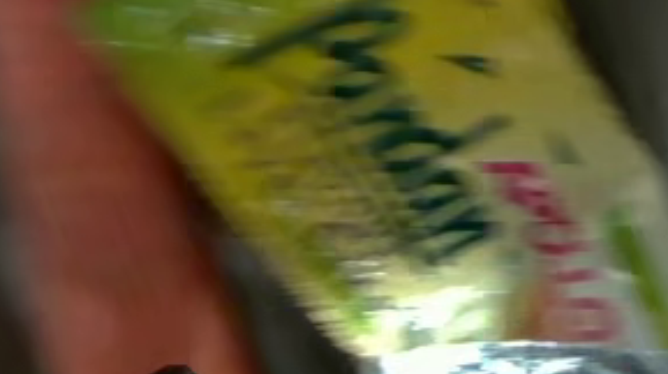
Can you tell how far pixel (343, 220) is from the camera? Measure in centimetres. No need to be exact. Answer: 11
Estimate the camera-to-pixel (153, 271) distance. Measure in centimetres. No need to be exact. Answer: 11
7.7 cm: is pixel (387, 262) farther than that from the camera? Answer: yep
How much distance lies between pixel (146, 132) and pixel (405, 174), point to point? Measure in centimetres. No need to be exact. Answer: 4
